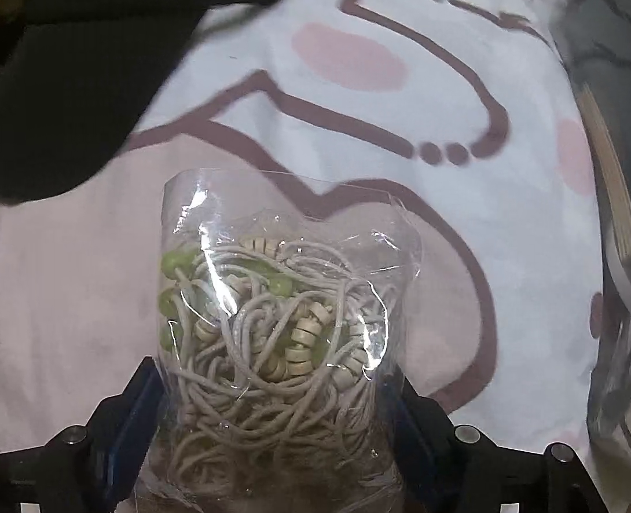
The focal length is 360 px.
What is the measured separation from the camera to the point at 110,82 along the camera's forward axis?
6.24 inches

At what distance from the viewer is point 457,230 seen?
0.494 ft

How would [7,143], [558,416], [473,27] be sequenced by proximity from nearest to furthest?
1. [558,416]
2. [7,143]
3. [473,27]

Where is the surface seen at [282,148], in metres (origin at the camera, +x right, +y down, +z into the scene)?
(-0.015, -0.050, 0.161)

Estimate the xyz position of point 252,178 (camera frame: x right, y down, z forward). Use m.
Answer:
(-0.027, -0.035, 0.153)

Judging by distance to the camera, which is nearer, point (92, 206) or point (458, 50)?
point (92, 206)

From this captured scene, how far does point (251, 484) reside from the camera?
9.9 centimetres

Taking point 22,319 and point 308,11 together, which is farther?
point 308,11

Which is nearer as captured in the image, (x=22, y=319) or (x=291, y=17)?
(x=22, y=319)

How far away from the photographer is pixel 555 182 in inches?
6.26

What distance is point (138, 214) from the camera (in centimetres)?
15.4

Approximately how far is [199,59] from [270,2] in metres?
0.068

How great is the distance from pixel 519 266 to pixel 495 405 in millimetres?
62

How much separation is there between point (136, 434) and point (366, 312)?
3.05 inches

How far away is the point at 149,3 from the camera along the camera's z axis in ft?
0.475

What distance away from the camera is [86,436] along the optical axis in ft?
0.208

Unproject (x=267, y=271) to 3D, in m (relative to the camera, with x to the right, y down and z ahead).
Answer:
(-0.015, 0.005, 0.113)

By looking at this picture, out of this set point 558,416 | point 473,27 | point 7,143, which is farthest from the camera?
point 473,27

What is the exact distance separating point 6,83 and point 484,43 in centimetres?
30.9

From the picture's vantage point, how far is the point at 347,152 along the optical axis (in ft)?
0.526

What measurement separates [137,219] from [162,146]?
0.040m

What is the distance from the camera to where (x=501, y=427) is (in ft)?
0.415

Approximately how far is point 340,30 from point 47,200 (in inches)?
7.78
